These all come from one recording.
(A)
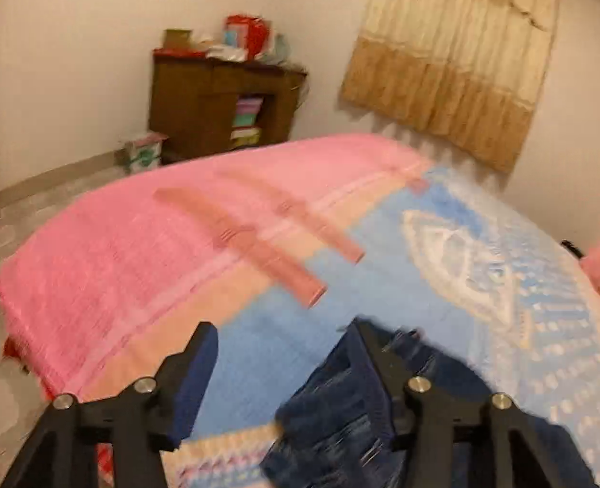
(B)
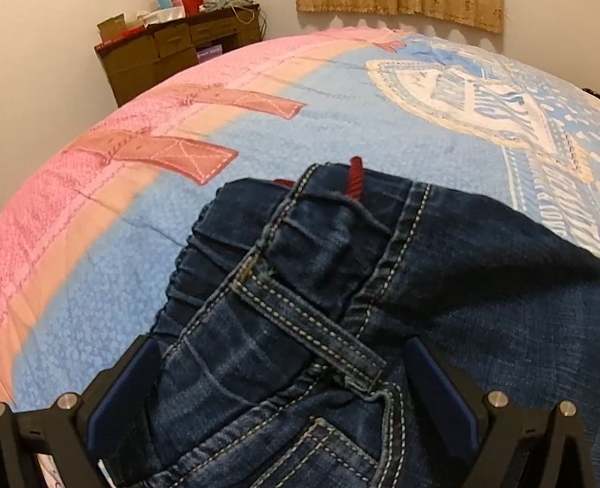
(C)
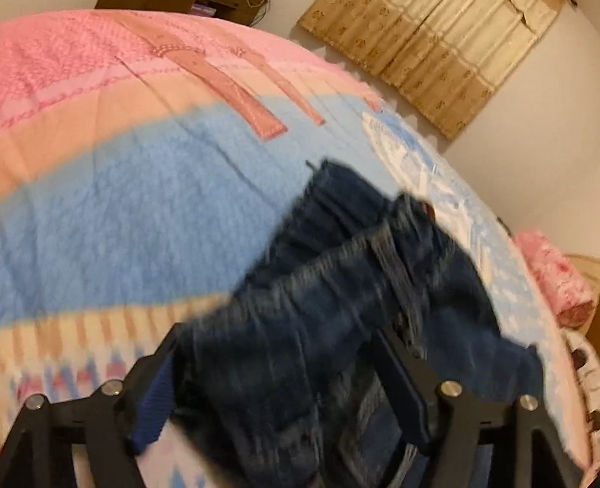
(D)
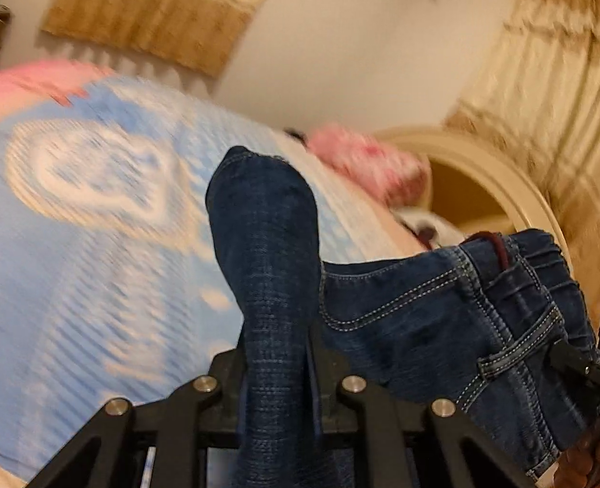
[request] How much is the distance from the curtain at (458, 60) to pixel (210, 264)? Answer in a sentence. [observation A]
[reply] It comes to 2.260 m.
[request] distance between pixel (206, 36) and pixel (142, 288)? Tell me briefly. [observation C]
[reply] About 0.306 m apart.
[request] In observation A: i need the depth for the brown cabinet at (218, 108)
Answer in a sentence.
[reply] The camera is 1.632 m from the brown cabinet at (218, 108).
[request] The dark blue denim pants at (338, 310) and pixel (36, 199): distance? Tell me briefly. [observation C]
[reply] Close to 0.143 m.
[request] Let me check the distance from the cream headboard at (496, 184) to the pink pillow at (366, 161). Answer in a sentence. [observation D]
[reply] It's about 0.644 m.
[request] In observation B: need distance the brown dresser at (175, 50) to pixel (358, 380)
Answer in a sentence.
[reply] My estimate is 1.839 m.
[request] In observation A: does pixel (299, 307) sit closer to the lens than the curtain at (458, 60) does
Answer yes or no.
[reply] yes
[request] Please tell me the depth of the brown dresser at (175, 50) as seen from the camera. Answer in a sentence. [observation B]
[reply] I'd estimate 1.318 m.
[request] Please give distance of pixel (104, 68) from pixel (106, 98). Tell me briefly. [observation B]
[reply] Around 0.223 m, point to point.
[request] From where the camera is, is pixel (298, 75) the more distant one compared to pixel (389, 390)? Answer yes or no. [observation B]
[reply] yes
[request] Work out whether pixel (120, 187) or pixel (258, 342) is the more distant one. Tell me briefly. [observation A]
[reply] Farther: pixel (120, 187)
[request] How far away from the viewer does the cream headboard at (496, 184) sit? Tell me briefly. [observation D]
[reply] About 1.144 m from the camera.
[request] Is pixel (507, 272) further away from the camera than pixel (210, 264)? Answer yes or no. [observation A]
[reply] yes
